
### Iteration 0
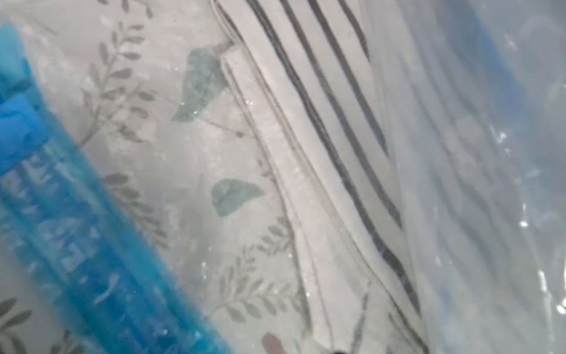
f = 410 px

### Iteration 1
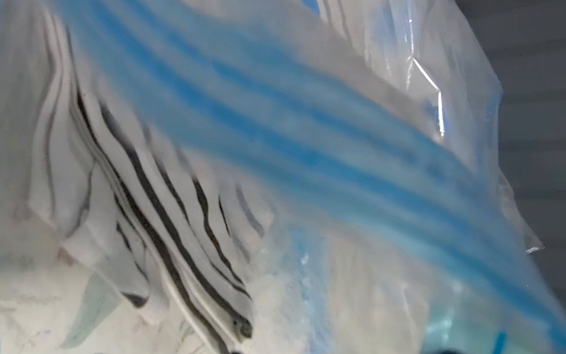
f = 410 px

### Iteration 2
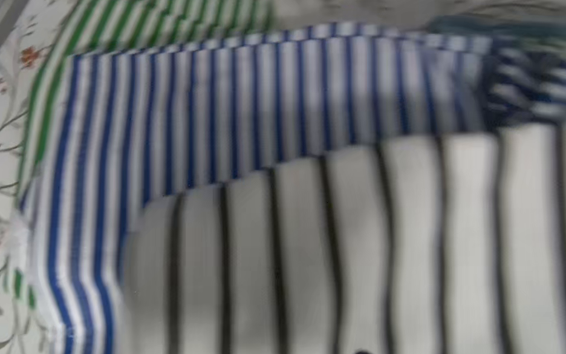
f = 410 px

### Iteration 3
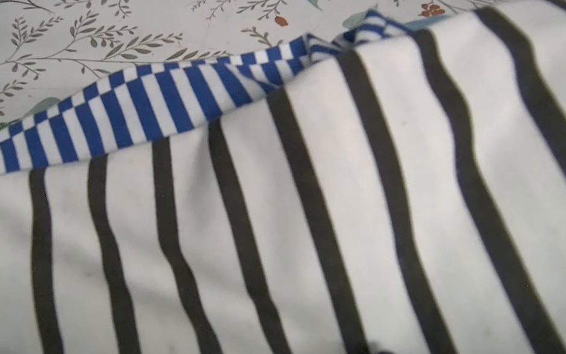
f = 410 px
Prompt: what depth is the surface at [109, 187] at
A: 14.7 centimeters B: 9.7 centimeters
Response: B: 9.7 centimeters

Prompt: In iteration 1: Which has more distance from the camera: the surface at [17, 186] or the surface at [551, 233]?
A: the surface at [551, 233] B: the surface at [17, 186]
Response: A: the surface at [551, 233]

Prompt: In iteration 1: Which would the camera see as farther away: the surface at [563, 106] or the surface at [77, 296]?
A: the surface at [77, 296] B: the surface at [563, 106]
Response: B: the surface at [563, 106]

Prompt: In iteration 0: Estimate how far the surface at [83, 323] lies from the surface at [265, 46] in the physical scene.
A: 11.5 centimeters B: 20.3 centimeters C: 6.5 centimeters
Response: A: 11.5 centimeters

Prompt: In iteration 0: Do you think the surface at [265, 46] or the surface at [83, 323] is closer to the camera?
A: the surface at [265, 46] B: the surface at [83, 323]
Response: B: the surface at [83, 323]

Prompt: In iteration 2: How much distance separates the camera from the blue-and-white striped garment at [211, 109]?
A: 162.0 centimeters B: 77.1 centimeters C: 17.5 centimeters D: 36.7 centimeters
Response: C: 17.5 centimeters

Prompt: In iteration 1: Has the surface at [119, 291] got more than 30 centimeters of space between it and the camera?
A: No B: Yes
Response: A: No

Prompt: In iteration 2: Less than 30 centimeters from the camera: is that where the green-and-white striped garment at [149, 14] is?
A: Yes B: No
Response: A: Yes

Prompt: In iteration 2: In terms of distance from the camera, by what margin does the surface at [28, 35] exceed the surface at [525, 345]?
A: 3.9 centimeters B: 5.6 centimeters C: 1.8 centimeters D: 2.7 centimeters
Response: B: 5.6 centimeters

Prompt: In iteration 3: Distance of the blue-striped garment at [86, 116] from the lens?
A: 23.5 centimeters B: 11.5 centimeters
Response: B: 11.5 centimeters

